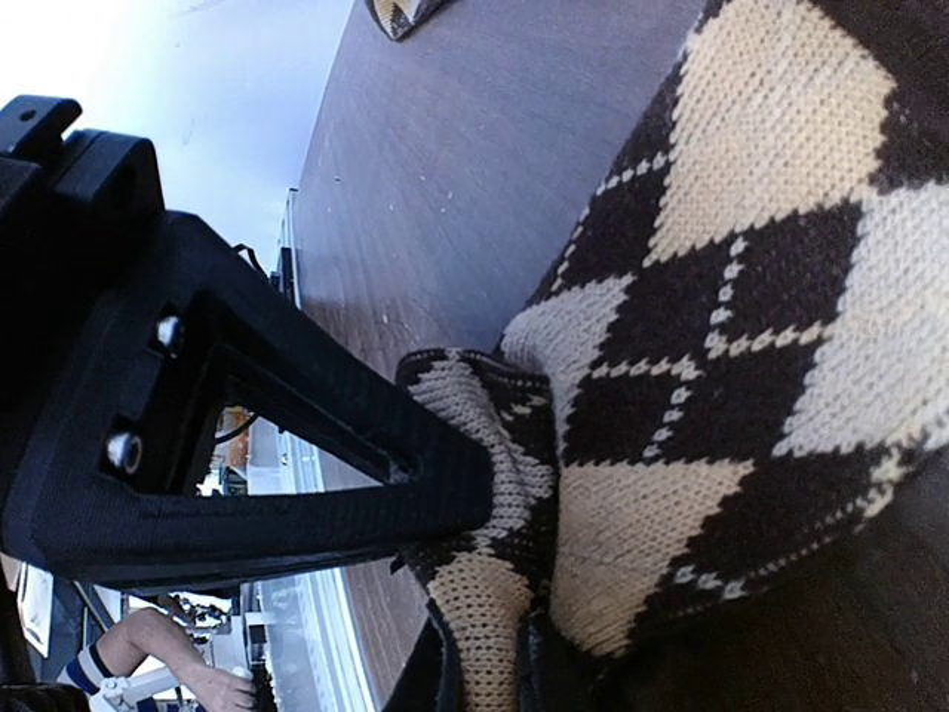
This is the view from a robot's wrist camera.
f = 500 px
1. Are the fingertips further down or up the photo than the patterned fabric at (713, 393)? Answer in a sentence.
In the photo, the fingertips appear further down.
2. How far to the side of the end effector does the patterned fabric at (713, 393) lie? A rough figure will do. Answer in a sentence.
Centering the tool tip on the patterned fabric at (713, 393) calls for a sideways translation of 3 centimetres to the right.
